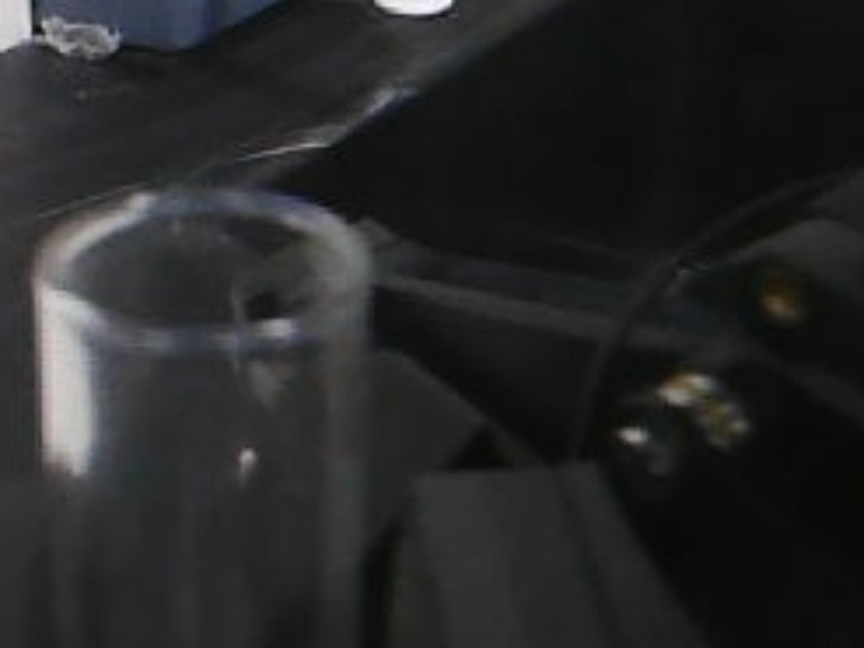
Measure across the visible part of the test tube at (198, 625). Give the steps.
True size ≈ 1.8 cm
Opposite edges: (47, 625), (358, 625)
Apparent size = 358 - 47 = 311 px
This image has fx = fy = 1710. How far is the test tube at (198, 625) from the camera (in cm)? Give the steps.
Depth = focal length * true size / apparent size = 1710 * 1.8 / 311 = 9.9 cm
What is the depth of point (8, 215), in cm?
76.2
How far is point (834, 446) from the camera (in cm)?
16.4
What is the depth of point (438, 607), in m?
0.104
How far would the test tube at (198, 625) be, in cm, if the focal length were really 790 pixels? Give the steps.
Depth = focal length * true size / apparent size = 790 * 1.8 / 311 = 4.6 cm
